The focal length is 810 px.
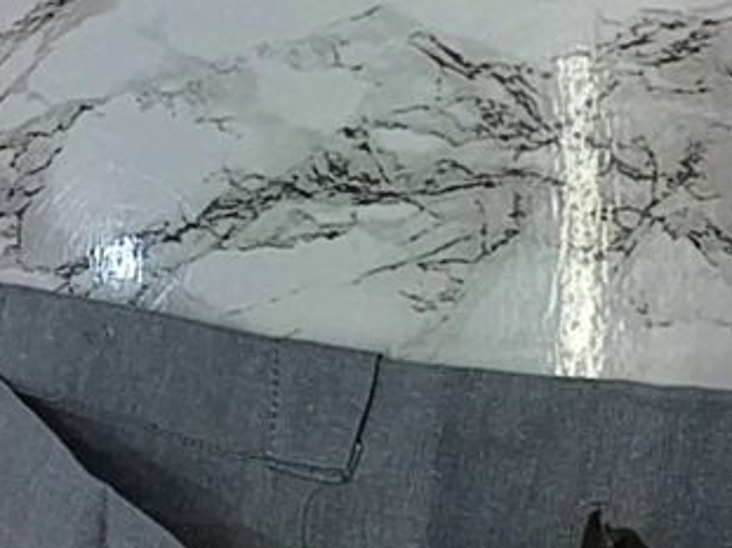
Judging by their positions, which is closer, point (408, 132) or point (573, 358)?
point (573, 358)

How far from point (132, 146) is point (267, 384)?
84mm

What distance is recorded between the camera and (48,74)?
247 mm

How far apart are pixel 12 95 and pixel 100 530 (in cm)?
14.6

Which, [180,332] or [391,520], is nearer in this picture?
[391,520]

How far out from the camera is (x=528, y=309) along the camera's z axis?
7.25 inches

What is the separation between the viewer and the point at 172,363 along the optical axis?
0.210 metres

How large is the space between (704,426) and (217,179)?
5.46 inches

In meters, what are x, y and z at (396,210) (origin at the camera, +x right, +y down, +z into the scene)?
(0.007, -0.016, 0.198)

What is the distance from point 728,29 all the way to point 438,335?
0.330ft

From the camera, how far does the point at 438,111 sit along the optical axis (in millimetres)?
197

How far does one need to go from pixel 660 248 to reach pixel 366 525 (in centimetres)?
9.2

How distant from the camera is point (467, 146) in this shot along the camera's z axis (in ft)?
0.635

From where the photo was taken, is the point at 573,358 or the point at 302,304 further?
the point at 302,304

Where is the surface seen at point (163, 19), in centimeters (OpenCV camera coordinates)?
(-6.2, -7.6, 23.2)

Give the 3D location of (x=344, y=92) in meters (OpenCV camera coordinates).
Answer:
(-0.006, -0.047, 0.207)

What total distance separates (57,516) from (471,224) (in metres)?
0.138

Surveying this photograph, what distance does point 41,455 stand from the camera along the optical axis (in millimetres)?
217

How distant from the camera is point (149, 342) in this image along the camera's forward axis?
0.215 metres

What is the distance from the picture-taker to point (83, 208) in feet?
0.768

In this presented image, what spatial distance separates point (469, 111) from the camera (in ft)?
0.637
